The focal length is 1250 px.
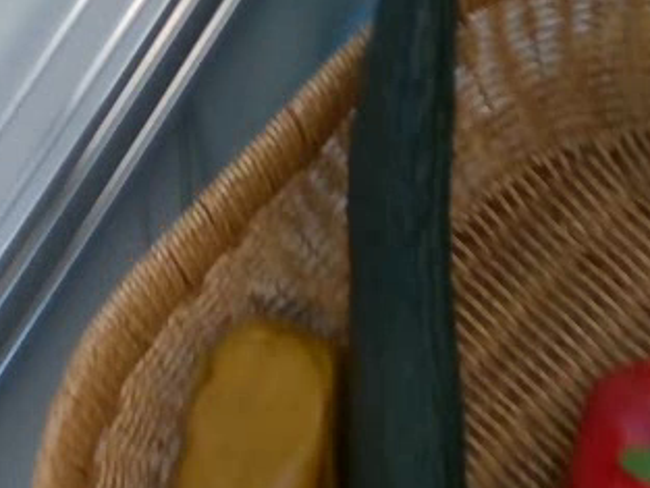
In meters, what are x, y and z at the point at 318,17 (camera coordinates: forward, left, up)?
(0.870, 0.004, 0.154)

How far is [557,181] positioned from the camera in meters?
0.489

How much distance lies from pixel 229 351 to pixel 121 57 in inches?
9.89

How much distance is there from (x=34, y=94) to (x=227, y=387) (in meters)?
0.272

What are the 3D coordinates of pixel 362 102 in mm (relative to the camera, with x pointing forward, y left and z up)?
(430, -13, 48)

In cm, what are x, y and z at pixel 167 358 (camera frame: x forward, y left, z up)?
(45.8, 5.8, -4.2)

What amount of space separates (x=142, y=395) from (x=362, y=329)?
9.2cm

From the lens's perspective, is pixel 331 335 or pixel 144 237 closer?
pixel 331 335

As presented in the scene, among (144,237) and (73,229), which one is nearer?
(73,229)

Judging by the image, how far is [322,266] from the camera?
18.99 inches

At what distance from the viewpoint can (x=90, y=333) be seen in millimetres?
437

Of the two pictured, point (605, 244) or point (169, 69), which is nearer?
point (605, 244)

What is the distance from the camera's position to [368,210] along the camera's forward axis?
421 mm

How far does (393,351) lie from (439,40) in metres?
0.107

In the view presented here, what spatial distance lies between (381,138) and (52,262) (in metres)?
0.263

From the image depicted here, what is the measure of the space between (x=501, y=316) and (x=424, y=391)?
0.078m

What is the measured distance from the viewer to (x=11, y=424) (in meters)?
0.709

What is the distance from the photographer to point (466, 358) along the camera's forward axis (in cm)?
46.7

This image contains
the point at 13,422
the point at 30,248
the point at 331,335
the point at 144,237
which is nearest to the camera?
the point at 331,335

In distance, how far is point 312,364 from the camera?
0.430m

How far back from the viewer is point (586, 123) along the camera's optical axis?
493mm

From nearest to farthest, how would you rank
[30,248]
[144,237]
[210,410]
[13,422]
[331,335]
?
[210,410] < [331,335] < [30,248] < [13,422] < [144,237]

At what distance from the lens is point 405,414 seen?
0.402 m
